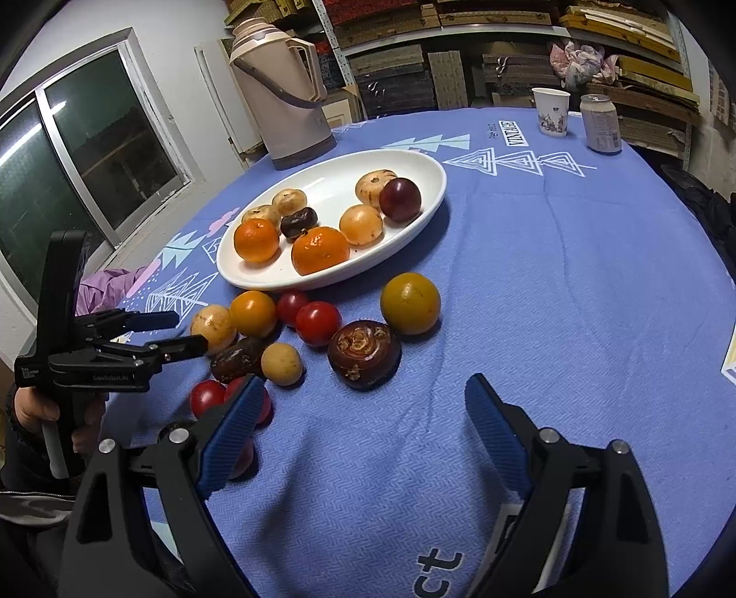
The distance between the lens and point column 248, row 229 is 25.7 cm.
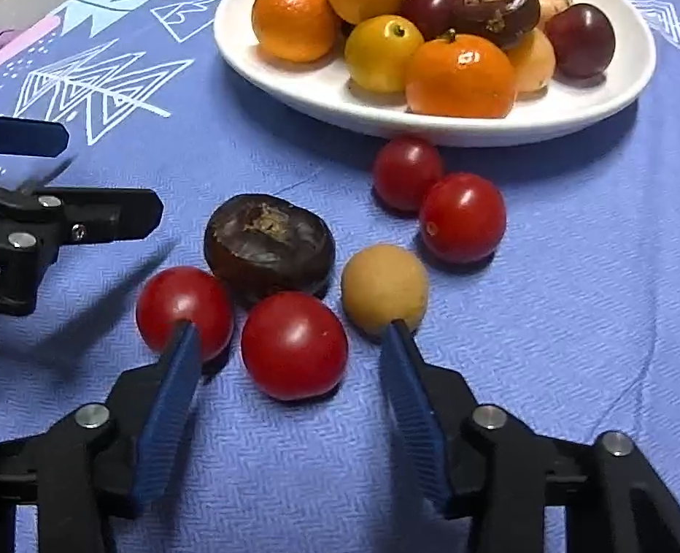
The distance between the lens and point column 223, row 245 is 13.5 cm.
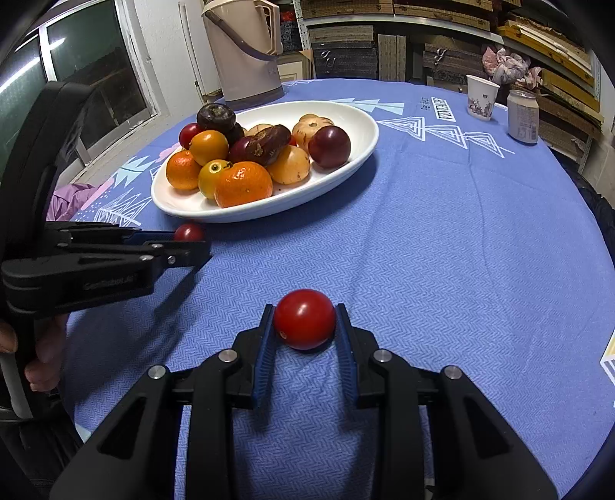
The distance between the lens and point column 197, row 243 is 15.3 cm.
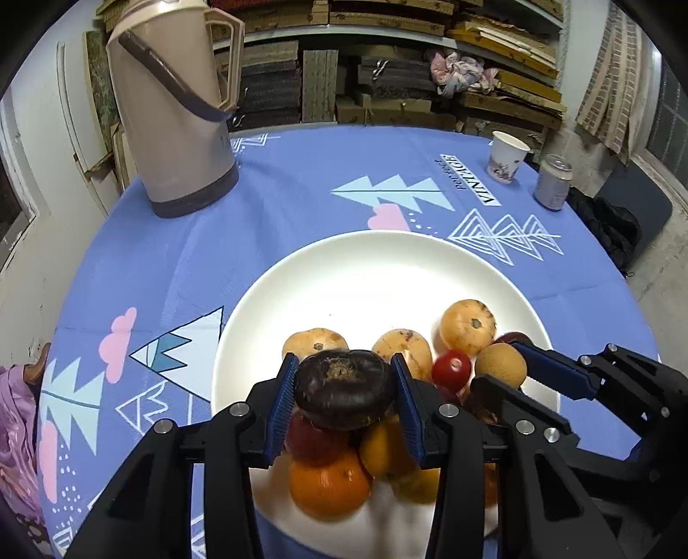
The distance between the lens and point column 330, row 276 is 22.6 cm.
